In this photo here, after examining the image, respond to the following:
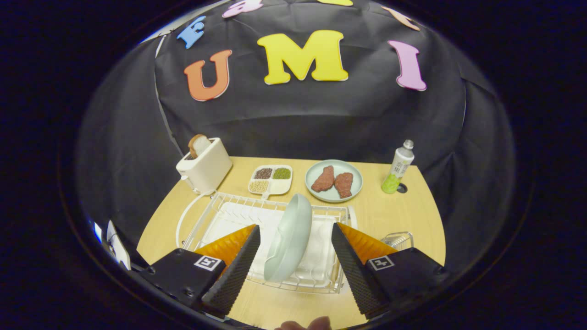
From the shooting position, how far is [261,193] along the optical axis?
0.49m

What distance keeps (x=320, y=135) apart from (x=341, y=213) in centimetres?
41.7

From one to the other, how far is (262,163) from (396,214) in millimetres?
608

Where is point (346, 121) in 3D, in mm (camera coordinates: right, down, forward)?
(216, -237, 593)

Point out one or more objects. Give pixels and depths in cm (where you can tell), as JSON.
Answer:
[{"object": "dish rack", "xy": [215, 216], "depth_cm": 41.9}, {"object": "plate", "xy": [289, 238]}]

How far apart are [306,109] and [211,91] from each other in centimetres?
49.0

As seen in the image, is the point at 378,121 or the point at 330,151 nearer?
the point at 378,121

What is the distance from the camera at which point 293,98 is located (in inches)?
21.78

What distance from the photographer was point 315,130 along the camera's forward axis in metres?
0.65

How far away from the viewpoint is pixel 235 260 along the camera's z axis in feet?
0.24

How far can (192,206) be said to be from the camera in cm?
45.6

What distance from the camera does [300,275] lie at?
0.25 meters

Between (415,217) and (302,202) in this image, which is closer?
(302,202)

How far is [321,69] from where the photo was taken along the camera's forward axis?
0.45 m

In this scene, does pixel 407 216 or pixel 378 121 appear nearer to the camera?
pixel 407 216

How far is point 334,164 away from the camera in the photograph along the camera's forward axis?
2.007 feet

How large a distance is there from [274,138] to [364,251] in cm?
68.7

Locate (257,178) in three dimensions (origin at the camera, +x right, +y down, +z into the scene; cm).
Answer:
(-15.7, 4.6, 56.4)
